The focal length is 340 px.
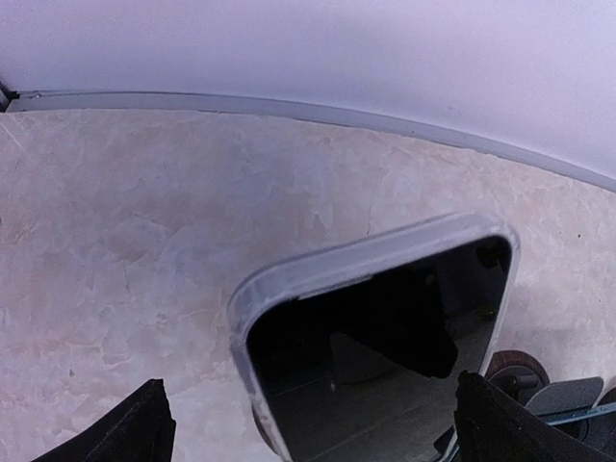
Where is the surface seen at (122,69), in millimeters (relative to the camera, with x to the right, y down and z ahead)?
(-172, -149, 257)

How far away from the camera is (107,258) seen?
205mm

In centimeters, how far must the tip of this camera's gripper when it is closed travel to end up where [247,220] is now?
15.1

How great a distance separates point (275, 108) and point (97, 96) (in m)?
0.18

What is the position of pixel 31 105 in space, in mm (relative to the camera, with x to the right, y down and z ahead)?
(-294, -134, 258)

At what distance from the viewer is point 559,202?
10.57 inches

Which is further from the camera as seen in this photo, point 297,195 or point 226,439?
point 297,195

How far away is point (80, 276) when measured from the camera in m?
0.20

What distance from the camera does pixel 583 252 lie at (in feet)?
0.83

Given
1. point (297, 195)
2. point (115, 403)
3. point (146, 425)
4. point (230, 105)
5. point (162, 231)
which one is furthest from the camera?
point (230, 105)

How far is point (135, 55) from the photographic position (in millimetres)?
242

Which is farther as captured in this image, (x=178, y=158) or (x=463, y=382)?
(x=178, y=158)

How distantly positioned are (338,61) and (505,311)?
0.23 metres

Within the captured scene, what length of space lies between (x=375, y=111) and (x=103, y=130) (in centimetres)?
24.2

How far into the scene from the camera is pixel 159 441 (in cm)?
8.3

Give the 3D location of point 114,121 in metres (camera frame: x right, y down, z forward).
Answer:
(-0.165, -0.093, 0.246)

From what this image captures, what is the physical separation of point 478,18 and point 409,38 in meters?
0.06

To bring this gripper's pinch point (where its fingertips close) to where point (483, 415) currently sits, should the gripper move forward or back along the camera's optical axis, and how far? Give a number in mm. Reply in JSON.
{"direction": "back", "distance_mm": 20}

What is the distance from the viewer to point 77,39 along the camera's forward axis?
217mm

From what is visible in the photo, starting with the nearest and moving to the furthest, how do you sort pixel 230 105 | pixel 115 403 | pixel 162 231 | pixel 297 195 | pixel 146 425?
pixel 146 425
pixel 115 403
pixel 162 231
pixel 297 195
pixel 230 105

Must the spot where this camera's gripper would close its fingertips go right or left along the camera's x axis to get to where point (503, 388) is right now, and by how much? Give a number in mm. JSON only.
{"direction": "right", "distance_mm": 130}

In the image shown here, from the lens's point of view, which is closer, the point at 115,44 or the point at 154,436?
the point at 154,436

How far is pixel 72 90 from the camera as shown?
0.907ft

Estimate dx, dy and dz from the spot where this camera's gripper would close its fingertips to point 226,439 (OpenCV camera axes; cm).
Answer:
(-5.0, 7.3, 7.9)

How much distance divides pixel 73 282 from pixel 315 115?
0.767 feet

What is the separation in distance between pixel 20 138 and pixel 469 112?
42.4cm

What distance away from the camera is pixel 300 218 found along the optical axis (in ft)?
0.76
